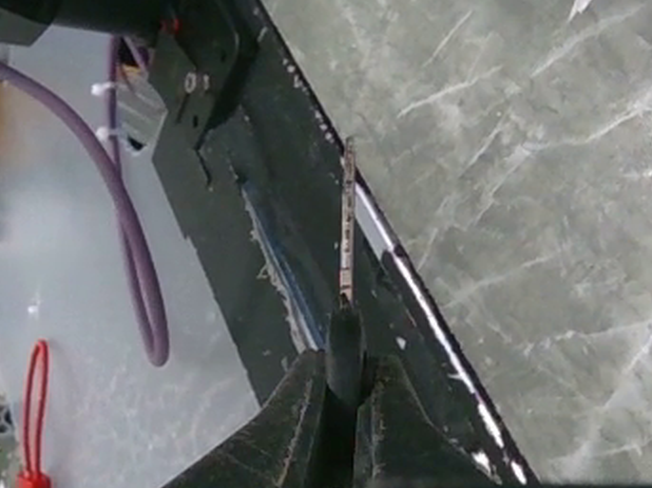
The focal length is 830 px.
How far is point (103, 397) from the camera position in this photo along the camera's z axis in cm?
55.5

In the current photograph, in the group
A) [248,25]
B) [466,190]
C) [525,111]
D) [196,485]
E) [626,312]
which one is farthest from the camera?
[248,25]

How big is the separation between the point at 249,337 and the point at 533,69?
194 millimetres

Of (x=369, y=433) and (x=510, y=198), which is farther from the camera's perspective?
(x=510, y=198)

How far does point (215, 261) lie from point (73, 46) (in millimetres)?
264

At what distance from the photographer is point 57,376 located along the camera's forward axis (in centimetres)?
63.6

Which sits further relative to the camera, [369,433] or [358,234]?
[358,234]

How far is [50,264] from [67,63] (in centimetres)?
15.5

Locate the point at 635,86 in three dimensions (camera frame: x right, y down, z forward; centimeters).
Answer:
(8.4, -4.3, 22.0)

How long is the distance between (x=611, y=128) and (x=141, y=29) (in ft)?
0.955

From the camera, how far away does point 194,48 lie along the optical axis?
0.424 meters

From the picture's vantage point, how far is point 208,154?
1.384 ft

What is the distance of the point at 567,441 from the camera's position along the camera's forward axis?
0.238m

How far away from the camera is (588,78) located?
234 millimetres

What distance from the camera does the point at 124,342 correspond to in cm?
52.0

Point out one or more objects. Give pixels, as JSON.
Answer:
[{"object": "key", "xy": [346, 234]}]

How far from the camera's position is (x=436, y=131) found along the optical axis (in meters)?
0.288

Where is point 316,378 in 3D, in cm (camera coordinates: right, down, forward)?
(-0.1, 2.0, 12.4)
